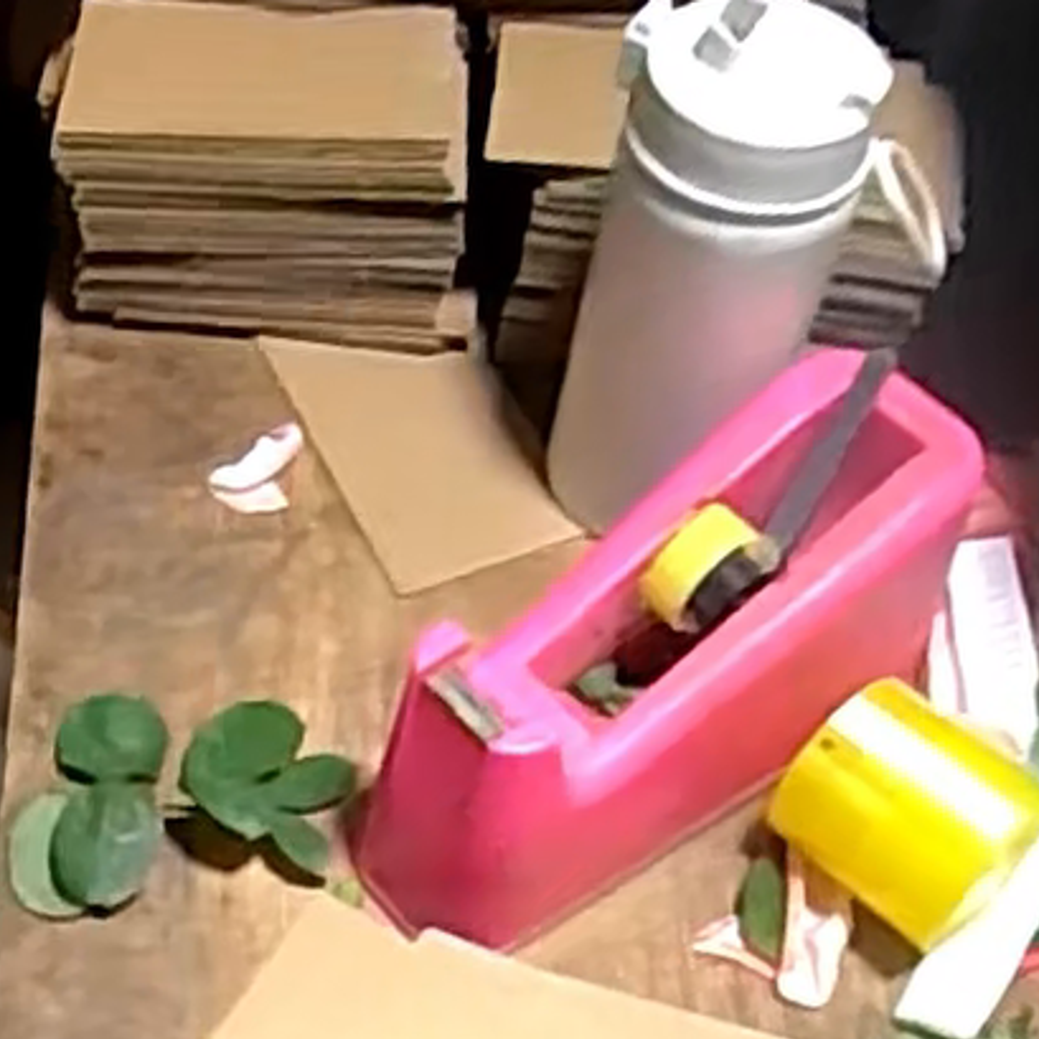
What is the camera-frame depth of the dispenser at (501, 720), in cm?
51.7
